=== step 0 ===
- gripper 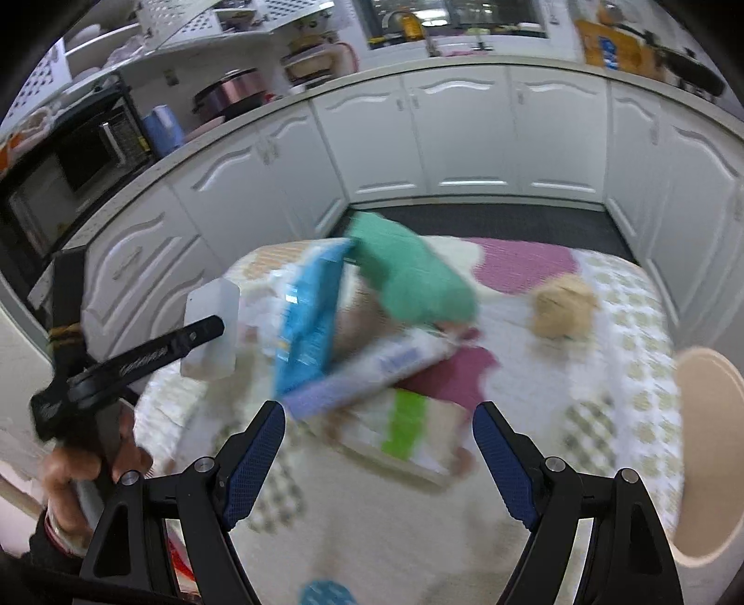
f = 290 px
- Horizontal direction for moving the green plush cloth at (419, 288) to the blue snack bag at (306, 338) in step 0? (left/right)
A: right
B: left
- B
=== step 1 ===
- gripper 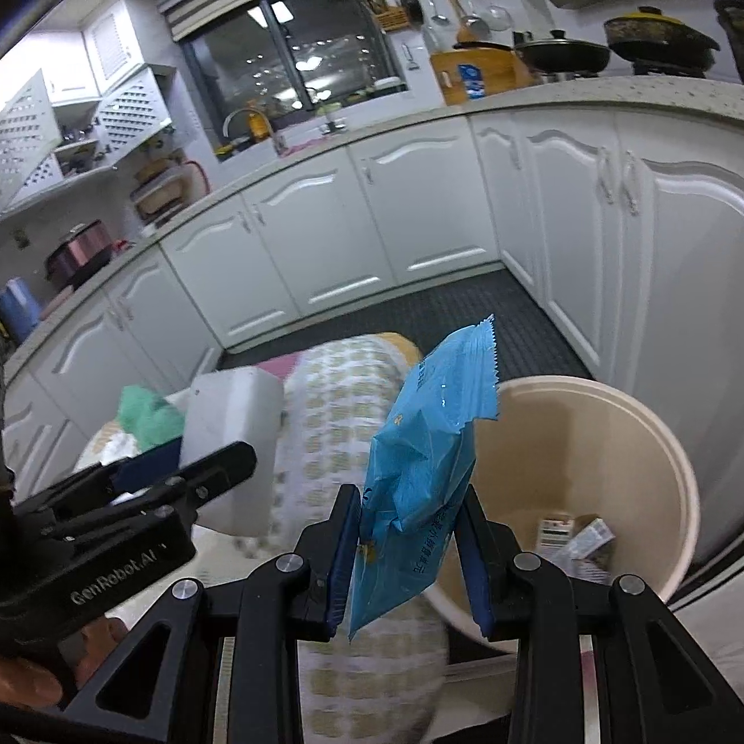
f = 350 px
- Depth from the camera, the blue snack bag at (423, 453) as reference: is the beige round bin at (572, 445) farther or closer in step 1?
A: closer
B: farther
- B
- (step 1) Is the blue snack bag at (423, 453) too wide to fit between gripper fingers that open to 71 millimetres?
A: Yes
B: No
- B
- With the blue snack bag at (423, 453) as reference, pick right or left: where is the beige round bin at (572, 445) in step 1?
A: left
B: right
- B
